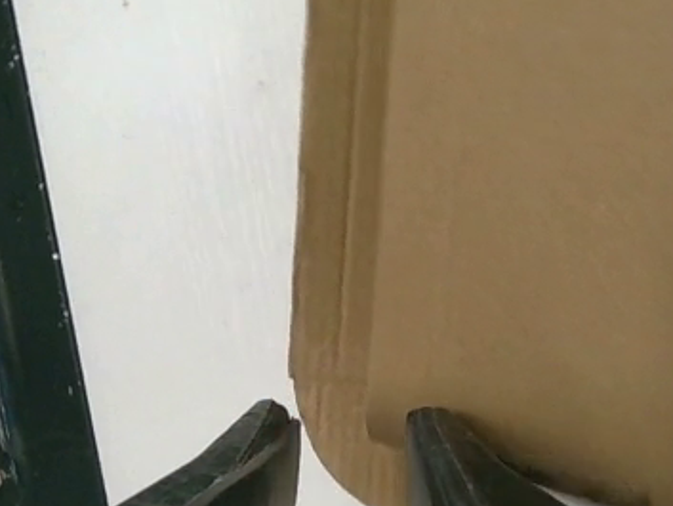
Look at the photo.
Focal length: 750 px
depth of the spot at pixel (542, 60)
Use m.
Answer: Its depth is about 0.132 meters.
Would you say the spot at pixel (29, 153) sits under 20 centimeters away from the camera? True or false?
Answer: False.
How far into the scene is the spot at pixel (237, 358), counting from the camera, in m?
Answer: Somewhere near 0.259 meters.
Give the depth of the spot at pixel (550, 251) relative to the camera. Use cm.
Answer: That's 13.2 centimeters.
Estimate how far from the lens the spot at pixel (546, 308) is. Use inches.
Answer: That's 5.2 inches.
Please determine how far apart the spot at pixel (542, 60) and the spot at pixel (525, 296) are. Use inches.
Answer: It comes to 1.6 inches.
